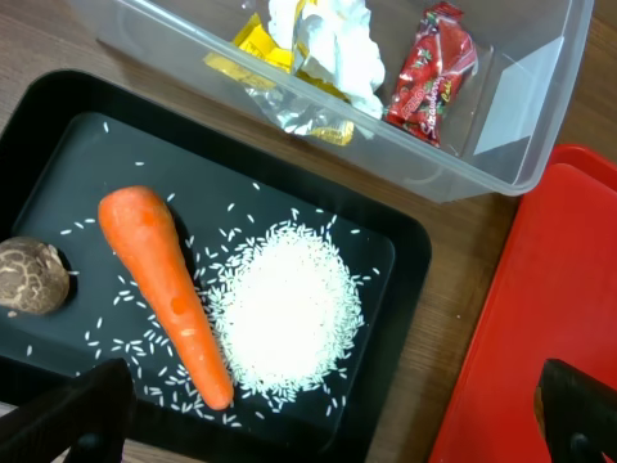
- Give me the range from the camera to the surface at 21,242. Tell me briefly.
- Seen from the camera, the surface at 21,242 lies at a depth of 26.0 centimetres.
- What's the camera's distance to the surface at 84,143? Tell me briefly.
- In this image, the depth of the surface at 84,143 is roughly 28.8 centimetres.
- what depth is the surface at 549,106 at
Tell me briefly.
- The distance between the lens and the surface at 549,106 is 25.6 centimetres.
